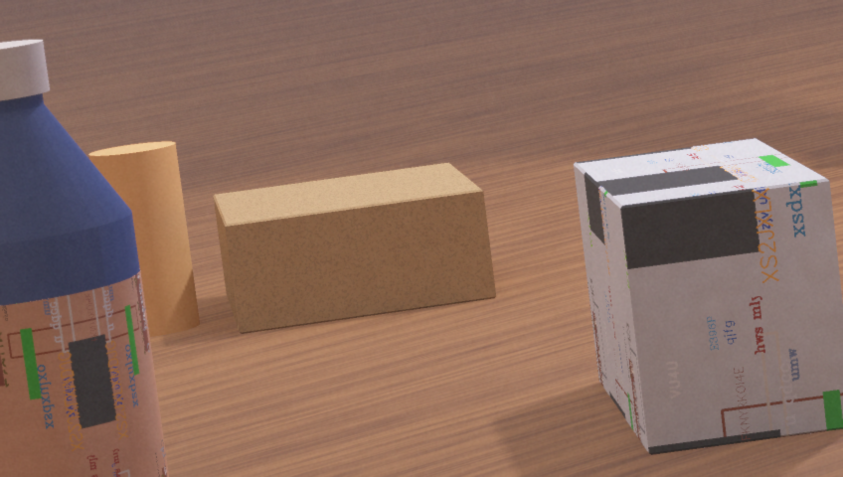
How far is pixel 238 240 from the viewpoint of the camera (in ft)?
4.102

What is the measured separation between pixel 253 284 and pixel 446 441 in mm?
281

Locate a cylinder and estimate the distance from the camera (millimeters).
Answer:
(156, 230), 1274 millimeters

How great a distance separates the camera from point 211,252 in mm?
1519

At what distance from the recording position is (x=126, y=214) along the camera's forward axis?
0.786 metres

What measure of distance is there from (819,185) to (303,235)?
1.224 feet

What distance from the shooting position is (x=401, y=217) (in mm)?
1257

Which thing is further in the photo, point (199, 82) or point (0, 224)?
point (199, 82)

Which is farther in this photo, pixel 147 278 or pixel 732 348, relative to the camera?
pixel 147 278

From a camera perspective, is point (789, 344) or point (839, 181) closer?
point (789, 344)

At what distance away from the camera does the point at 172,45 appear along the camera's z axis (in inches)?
125.66

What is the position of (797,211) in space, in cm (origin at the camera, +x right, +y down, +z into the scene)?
(11.4, -0.8, 92.1)

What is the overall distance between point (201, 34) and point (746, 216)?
2430 millimetres

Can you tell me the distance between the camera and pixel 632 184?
96.5cm

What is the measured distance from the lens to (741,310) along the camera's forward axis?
3.033 feet

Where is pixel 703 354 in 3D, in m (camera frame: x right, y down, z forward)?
(0.086, 0.035, 0.925)

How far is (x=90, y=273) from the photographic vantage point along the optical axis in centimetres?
77.0

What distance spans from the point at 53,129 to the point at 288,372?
0.382m
